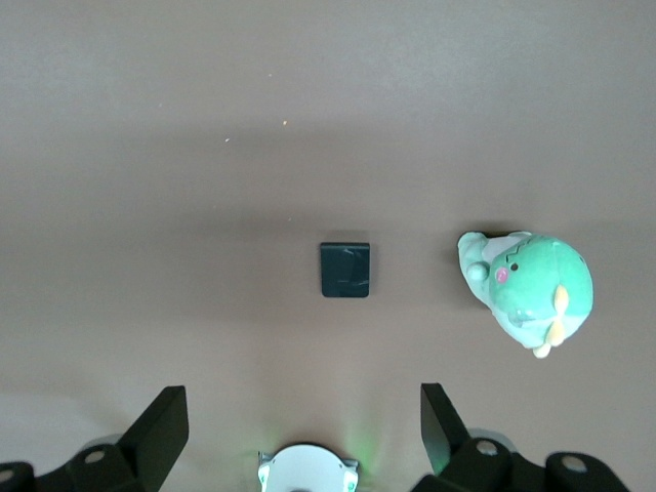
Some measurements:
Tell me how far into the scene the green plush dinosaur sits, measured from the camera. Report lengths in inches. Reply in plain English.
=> The distance from the camera to the green plush dinosaur is 15.8 inches.
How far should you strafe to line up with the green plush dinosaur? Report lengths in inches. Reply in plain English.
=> The lateral offset of the green plush dinosaur from the gripper fingertips is 8.6 inches to the right.
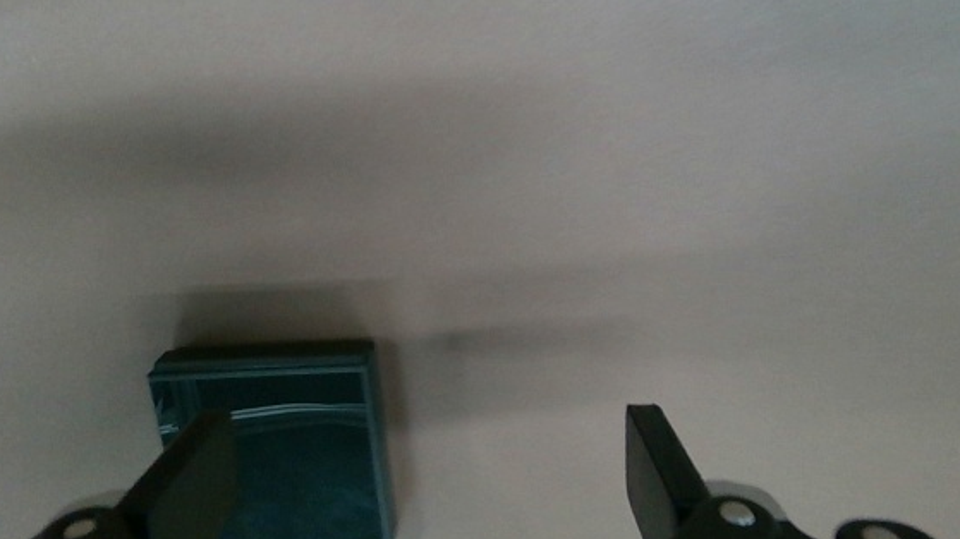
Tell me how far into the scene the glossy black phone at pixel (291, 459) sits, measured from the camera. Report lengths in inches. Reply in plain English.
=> The distance from the camera to the glossy black phone at pixel (291, 459) is 8.5 inches.
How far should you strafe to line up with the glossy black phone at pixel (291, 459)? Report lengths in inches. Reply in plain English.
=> The lateral offset of the glossy black phone at pixel (291, 459) from the gripper fingertips is 1.9 inches to the left.
